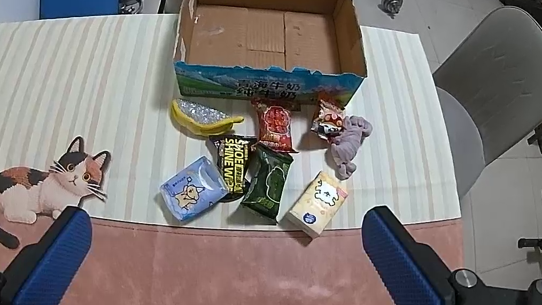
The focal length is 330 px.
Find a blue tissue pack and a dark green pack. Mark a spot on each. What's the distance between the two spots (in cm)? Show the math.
Blue tissue pack: pixel (193, 189), depth ~ 51.2 cm
Dark green pack: pixel (267, 183), depth ~ 50.4 cm
Difference across the image ~ 11.7 cm
Depth difference = 51.2 - 50.4 = 0.8 cm
Straight-line distance = sqrt(difference across the image**2 + depth difference**2) = sqrt(11.7**2 + 0.8**2) = 11.7 cm
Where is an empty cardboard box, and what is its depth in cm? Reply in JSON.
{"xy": [352, 27], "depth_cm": 60.2}
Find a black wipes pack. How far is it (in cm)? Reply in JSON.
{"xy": [235, 166], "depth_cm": 54.1}
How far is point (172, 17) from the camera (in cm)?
72.3
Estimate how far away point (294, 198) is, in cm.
54.1
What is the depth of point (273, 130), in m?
0.567
